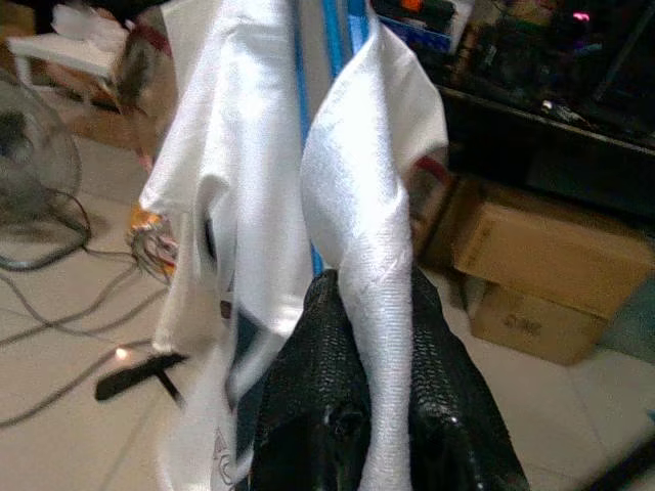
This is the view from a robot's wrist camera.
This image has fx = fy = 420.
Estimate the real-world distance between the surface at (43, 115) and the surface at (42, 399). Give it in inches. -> approx. 27.5 inches
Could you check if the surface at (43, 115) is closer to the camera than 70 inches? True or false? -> true
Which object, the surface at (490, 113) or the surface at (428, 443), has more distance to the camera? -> the surface at (490, 113)
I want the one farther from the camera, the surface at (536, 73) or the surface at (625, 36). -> the surface at (536, 73)
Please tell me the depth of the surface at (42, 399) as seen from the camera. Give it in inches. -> approx. 33.7 inches
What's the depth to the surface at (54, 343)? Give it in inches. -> approx. 37.8 inches
